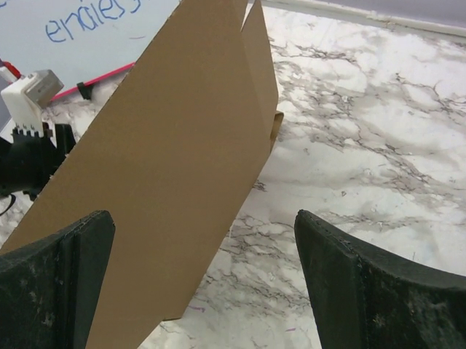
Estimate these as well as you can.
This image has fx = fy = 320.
Operator: How far are the gripper fingertips from the cardboard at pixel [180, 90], in inches? Tell me briefly.
Robot: Around 4.7 inches to the cardboard.
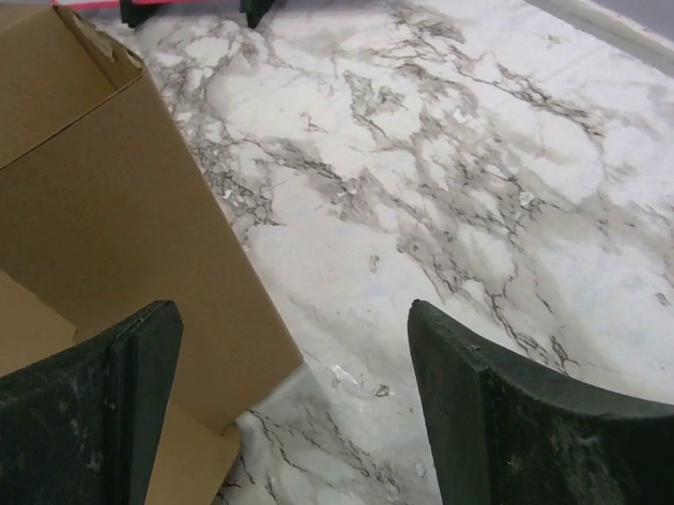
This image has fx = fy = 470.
Operator: How far are the gripper fingertips from the box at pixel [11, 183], in inches? Tell me briefly.
Robot: Around 3.3 inches to the box.
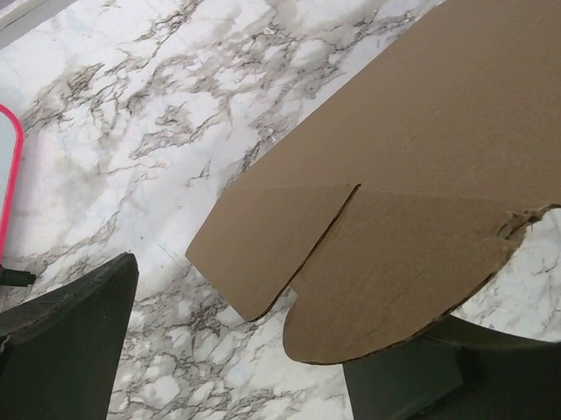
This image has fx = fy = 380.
Operator: How far are the gripper fingertips from the black clip, in inches? Tell me briefly.
Robot: Around 9.3 inches to the black clip.
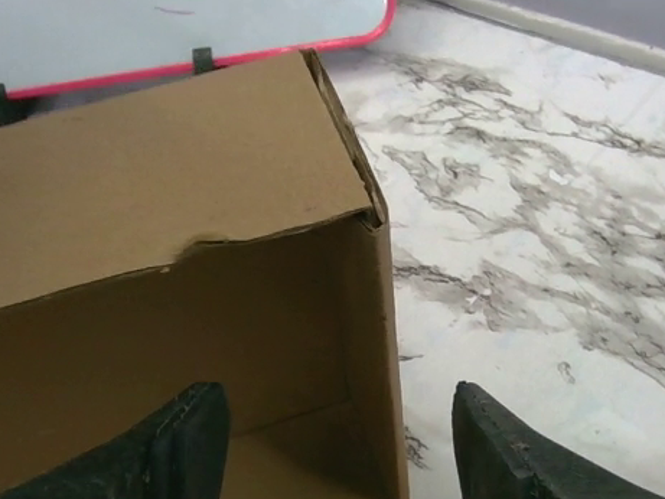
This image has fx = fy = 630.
Operator: How far are the gripper fingertips from the cardboard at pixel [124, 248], in inches? Tell me briefly.
Robot: Around 2.4 inches to the cardboard.
